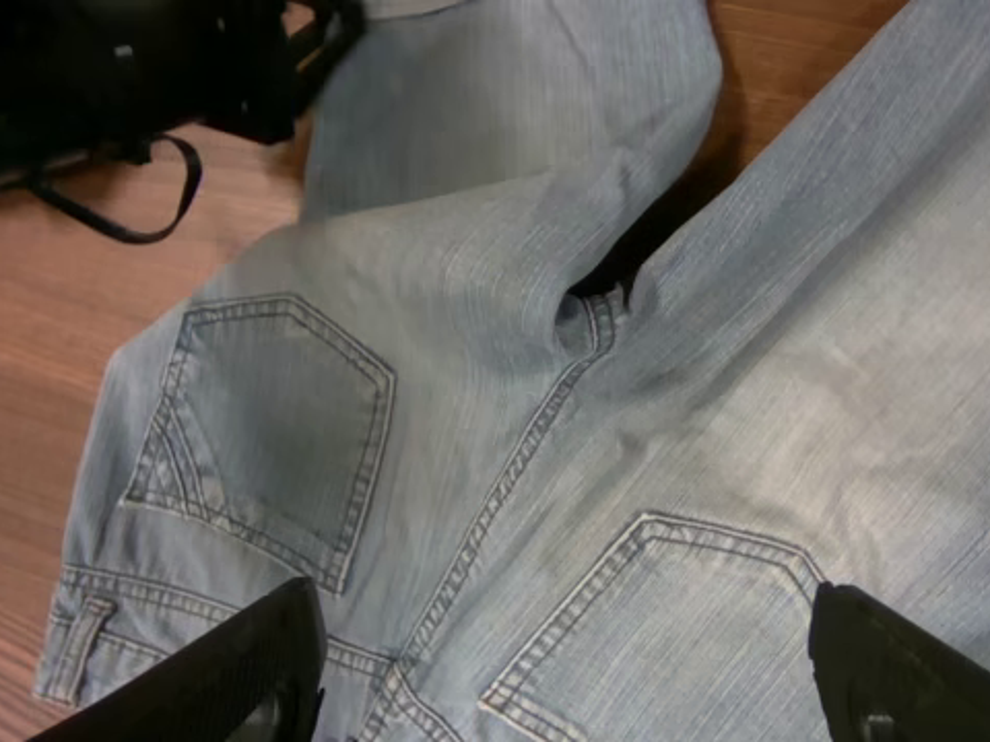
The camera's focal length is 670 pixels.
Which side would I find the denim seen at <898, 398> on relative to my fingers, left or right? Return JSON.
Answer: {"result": "right"}
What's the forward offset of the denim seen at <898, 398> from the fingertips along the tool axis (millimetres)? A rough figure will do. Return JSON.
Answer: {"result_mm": 183}
